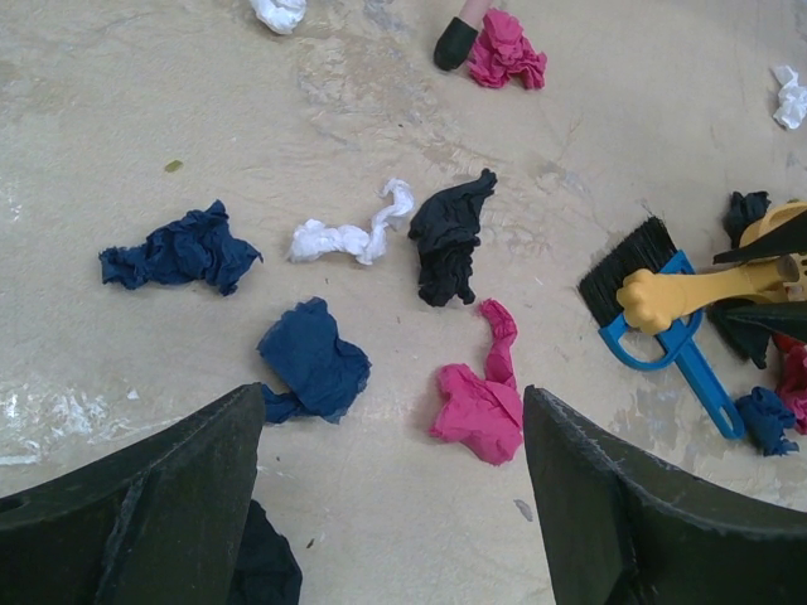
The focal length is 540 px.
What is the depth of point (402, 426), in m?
0.260
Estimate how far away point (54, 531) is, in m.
0.062
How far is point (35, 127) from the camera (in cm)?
21.8
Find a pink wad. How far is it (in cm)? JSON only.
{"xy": [478, 421], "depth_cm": 25.8}
